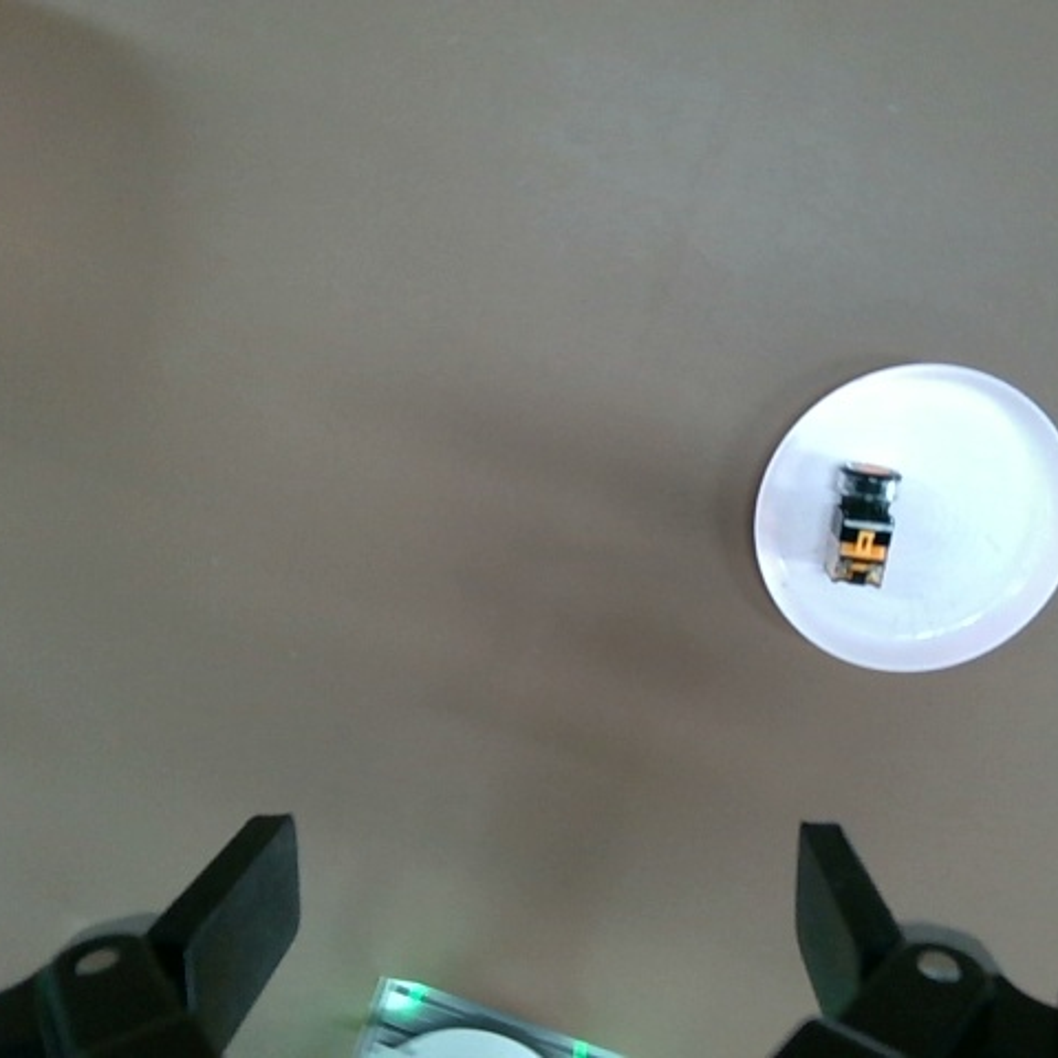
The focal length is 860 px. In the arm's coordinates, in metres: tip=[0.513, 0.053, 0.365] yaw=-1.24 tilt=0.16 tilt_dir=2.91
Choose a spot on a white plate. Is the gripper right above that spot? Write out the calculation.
White plate: pixel (986, 512)
Where the gripper would land: (640, 478)
Offset right in the picture ~ 0.204 m
Offset up in the picture ~ -0.018 m
Picture right, in the arm's axes = (cos(yaw), sin(yaw)) = (cos(-1.24), sin(-1.24)) = (0.325, -0.946)
Picture up, in the arm's axes = (-sin(yaw), cos(yaw)) = (0.946, 0.325)
Move = offset right * picture right + offset up * picture up = 0.204 * (0.325, -0.946) + (-0.018) * (0.946, 0.325) = (0.049, -0.199) m
Goal = tip + move = (0.513, 0.053) + (0.049, -0.199) = (0.562, -0.146) m
Length of the move = sqrt(0.049**2 + (-0.199)**2) = 0.205 m
Lined up (within 0.02 m)? 0.205 >= 0.02, so no
